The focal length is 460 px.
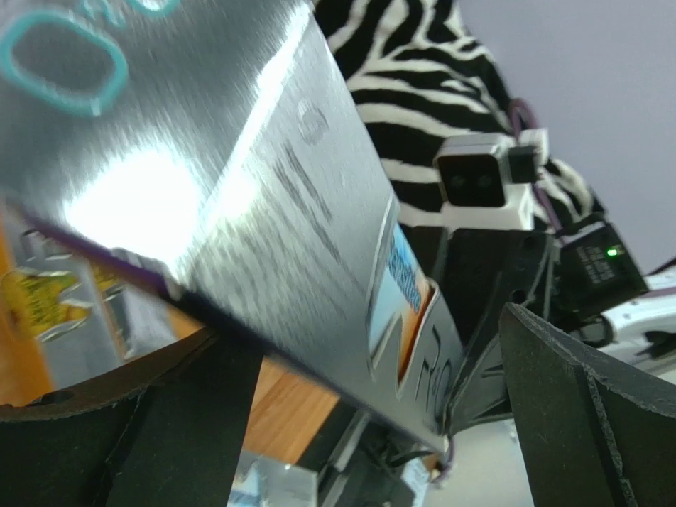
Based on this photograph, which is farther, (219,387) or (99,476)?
(219,387)

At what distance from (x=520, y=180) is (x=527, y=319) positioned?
169 millimetres

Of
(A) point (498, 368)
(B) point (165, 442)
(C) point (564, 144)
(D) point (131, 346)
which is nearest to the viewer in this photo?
(B) point (165, 442)

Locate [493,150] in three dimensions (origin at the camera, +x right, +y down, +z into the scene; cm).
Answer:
(9.0, -5.9, 25.7)

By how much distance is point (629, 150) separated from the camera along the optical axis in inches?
26.11

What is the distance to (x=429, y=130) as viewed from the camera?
2.042ft

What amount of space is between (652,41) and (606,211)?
25.2 centimetres

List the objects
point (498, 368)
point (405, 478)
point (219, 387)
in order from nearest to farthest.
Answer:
1. point (219, 387)
2. point (498, 368)
3. point (405, 478)

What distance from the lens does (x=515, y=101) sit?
2.289 ft

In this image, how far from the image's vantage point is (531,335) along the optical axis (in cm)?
11.4

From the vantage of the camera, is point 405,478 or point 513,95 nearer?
point 405,478

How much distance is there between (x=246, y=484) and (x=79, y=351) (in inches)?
6.19

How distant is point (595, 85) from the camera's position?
2.159 ft

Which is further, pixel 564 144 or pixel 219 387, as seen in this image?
pixel 564 144

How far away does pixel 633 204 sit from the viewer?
2.233ft

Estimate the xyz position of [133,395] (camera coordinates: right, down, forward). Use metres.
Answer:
(-0.033, 0.023, 0.078)

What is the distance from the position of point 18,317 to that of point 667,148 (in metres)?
0.80

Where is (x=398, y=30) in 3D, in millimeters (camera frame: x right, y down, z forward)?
(83, -305, 625)

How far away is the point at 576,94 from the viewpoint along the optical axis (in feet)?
2.21

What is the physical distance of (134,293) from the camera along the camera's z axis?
1.233ft

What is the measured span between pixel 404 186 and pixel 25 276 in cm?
43.3

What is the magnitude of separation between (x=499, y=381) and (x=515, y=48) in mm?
631

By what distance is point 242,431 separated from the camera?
0.421 ft
